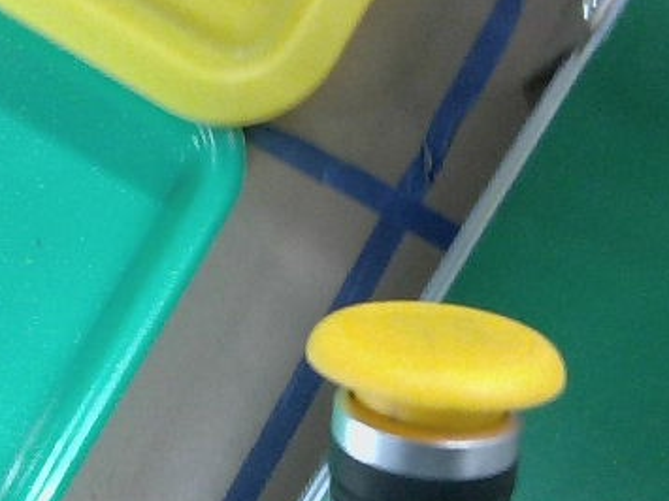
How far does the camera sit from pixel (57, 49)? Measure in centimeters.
28.4cm.
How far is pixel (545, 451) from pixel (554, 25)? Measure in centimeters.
14.4cm.
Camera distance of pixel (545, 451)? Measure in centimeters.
23.0cm.
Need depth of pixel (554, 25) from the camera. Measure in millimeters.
293mm.
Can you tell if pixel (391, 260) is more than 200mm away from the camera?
Yes.
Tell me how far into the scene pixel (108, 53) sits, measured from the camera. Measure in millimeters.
284mm.
